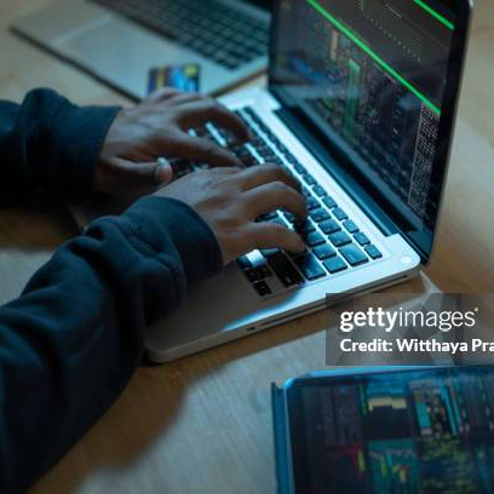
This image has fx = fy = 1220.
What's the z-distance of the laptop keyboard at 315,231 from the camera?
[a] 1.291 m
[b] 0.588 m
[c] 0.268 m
[a]
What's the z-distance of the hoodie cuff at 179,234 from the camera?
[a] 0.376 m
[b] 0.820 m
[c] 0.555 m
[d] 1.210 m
[d]
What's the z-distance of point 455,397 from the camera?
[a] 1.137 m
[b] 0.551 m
[a]
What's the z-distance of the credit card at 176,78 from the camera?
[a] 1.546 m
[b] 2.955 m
[a]
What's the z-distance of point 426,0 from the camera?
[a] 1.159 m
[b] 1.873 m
[a]
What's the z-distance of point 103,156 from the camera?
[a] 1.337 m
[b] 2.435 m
[a]
